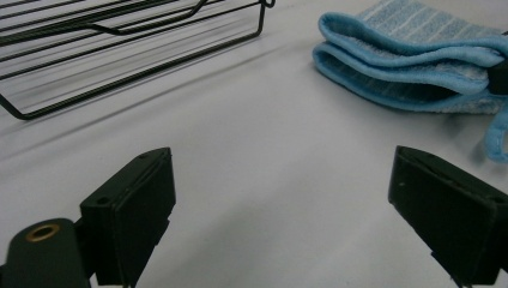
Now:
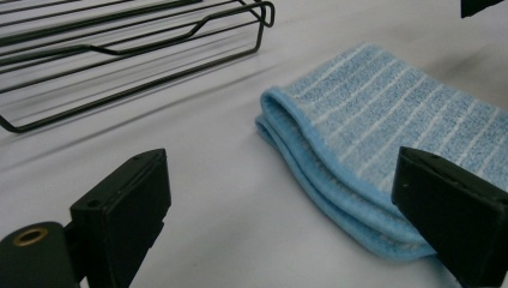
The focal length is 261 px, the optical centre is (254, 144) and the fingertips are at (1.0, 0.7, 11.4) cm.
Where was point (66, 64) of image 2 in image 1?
[68, 49]
